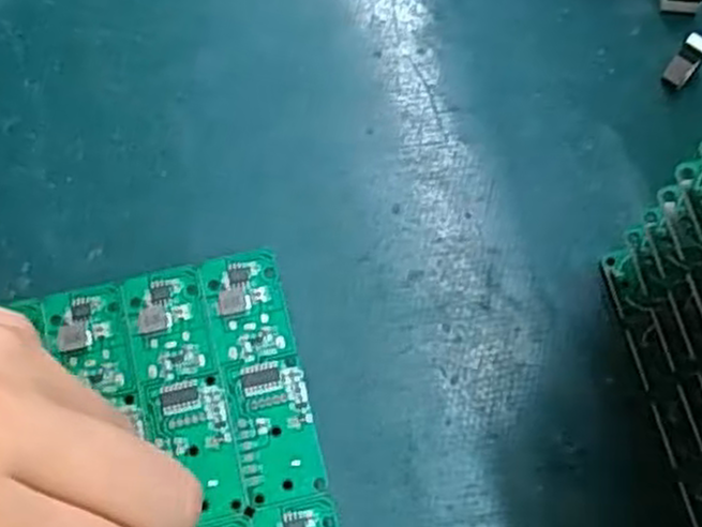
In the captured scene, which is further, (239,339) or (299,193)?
(299,193)

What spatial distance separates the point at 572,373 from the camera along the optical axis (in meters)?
0.239

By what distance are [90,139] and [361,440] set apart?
12.5 cm

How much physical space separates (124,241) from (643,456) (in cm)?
15.9

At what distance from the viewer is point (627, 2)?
11.26 inches

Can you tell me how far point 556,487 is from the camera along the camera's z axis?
0.226 metres

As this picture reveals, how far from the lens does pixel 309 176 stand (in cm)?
26.1

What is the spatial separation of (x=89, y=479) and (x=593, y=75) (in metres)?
0.201

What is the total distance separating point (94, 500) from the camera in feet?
0.525

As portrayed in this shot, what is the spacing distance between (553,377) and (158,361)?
110mm

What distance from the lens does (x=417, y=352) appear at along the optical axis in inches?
9.45

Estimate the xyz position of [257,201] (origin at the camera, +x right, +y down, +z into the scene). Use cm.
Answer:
(-2.8, -1.9, 25.8)

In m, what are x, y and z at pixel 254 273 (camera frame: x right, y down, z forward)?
(-0.027, 0.003, 0.234)

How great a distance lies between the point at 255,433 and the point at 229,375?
17 mm

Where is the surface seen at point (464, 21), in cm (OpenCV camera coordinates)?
(3.7, -8.0, 28.3)

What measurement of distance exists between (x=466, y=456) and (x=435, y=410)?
0.015m

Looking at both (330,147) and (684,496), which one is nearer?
(684,496)

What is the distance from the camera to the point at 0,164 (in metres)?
0.257

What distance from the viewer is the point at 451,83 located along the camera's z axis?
0.896ft

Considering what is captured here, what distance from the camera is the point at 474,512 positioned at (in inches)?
8.81

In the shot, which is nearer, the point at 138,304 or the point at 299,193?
the point at 138,304
